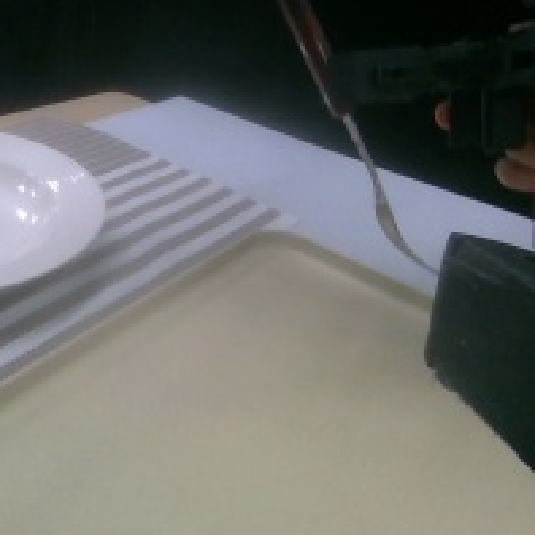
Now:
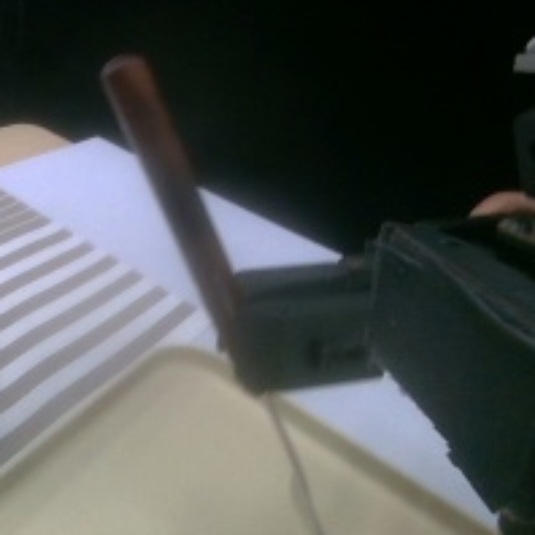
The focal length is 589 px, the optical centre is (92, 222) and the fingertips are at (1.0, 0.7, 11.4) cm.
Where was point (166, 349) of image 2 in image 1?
[261, 233]
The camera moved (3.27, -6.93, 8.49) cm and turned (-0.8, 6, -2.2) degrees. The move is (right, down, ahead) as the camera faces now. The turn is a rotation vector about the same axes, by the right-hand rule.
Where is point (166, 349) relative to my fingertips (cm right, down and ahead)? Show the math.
In image 1: (261, 233)
Lens distortion: small
With the camera's turn undone = (261, 233) rotated by (0.8, -6, 2.2) degrees = (196, 230)
Disparity in y = 230 − 349 = -119 px
Pixels from centre = 230 − 222 = 8 px
Depth = (focal length × move down − pixels from centre × move ahead) ÷ disparity = (589 × (-6.93) − 8 × 8.49) ÷ (-119) = (-4081.77 − 67.92) ÷ (-119) = -4149.69 ÷ (-119) = 34.9 cm
Right of the camera = (x − centre x) × depth ÷ focal length = (166 − 92) × 34.9 ÷ 589 = 4.4 cm
Down from the camera = (y − centre y) × depth ÷ focal length = (349 − 222) × 34.9 ÷ 589 = 7.5 cm
From the fingertips = (right, down, depth) − fingertips = (4.4, 7.5, 34.9) − (1.0, 0.7, 11.4) = (3.4, 6.8, 23.5) cm
Between the fingers? no
